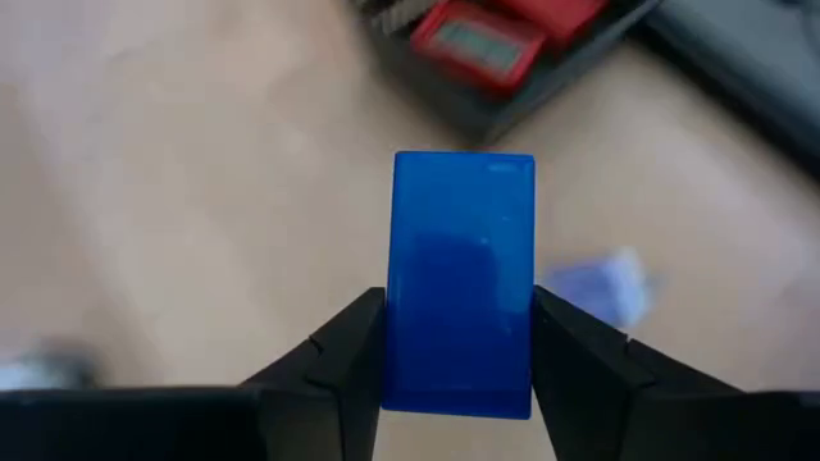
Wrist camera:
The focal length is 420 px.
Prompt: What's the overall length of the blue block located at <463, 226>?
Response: Around 6.0 centimetres long.

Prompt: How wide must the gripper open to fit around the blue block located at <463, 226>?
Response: Just about 3.3 centimetres.

